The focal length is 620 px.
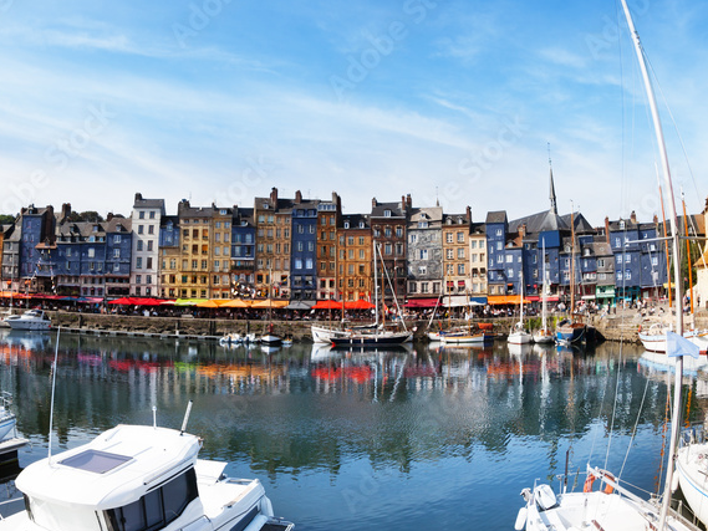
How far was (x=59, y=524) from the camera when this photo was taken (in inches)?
476

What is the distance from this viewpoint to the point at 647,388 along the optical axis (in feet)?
140

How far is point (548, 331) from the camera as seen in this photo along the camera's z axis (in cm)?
7417

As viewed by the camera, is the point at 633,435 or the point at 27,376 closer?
the point at 633,435

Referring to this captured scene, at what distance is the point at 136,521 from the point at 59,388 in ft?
101

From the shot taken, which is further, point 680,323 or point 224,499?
point 224,499

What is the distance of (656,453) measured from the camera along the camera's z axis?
1035 inches

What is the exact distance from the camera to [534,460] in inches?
1007

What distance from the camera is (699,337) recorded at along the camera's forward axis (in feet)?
172

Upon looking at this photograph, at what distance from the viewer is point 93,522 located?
1171cm

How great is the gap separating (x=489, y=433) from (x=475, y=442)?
74.3 inches

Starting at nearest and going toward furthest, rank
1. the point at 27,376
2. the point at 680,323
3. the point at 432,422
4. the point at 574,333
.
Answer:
the point at 680,323 → the point at 432,422 → the point at 27,376 → the point at 574,333

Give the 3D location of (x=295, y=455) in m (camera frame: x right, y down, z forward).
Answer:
(-2.45, 7.72, 25.65)

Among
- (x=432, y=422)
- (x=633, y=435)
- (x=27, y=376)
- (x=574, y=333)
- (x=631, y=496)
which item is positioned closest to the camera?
(x=631, y=496)

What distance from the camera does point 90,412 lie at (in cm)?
3214

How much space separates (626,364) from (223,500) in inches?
1855

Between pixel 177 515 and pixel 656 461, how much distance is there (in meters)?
19.3

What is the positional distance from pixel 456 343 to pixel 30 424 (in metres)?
50.7

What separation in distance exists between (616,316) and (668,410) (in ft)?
148

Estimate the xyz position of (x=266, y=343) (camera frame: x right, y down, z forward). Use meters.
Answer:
(-10.04, 8.86, 70.50)

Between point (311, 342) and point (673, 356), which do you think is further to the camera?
point (311, 342)

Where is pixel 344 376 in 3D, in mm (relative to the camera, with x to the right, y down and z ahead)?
(-902, 8568, 48875)

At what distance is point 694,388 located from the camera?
41.5m
